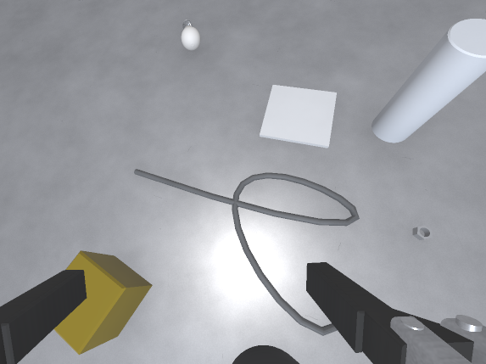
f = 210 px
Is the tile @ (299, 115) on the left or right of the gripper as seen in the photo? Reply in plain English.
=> Relative to my fingers, the tile @ (299, 115) is on my right.
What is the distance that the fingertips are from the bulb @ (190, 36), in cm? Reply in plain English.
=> The distance from the fingertips to the bulb @ (190, 36) is 26.2 centimeters.
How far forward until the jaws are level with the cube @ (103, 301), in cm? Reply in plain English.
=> The axial distance from the jaws to the cube @ (103, 301) is 2.6 centimeters.
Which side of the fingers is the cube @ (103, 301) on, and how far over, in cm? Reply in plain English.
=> Compared with the fingertips, the cube @ (103, 301) sits off to the side by 6.0 centimeters to the left.
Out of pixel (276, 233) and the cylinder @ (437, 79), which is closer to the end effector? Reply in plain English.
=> From the fingertips, the nearer of pixel (276, 233) and the cylinder @ (437, 79) is pixel (276, 233).
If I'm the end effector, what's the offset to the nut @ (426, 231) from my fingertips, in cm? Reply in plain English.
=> The displacement from the fingertips to the nut @ (426, 231) in the end-effector frame is 16.9 centimeters to the right, 0.8 centimeters up and 5.7 centimeters forward.
